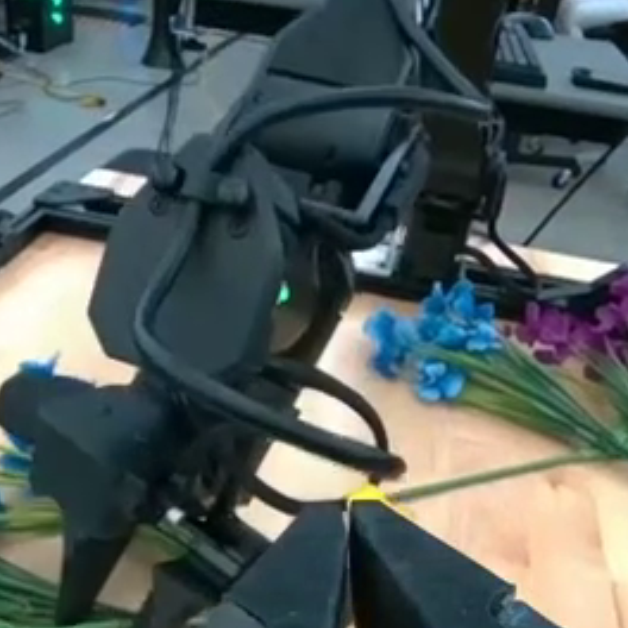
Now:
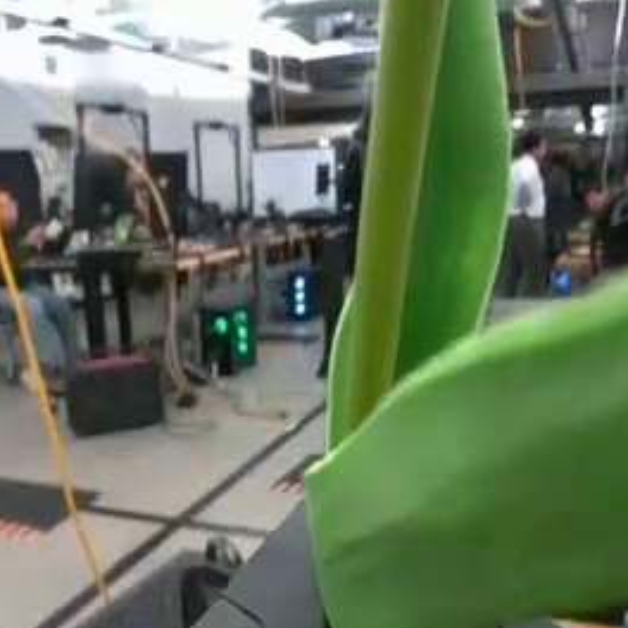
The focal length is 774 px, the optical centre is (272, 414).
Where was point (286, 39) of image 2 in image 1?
out of view
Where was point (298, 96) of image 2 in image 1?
out of view
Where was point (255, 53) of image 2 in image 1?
out of view
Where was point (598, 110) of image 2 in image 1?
out of view
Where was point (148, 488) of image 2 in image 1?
out of view
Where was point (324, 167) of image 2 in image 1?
out of view
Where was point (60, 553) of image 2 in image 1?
out of view
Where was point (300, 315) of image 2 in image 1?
out of view
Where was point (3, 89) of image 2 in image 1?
out of view
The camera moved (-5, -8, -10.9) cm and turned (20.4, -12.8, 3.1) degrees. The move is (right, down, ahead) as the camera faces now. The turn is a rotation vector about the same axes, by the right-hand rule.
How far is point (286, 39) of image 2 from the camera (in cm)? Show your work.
In image 1: out of view, so can't triangulate
Depth ≈ 534.5 cm
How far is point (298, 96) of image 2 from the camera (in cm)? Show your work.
In image 1: out of view, so can't triangulate
Depth ≈ 539.9 cm
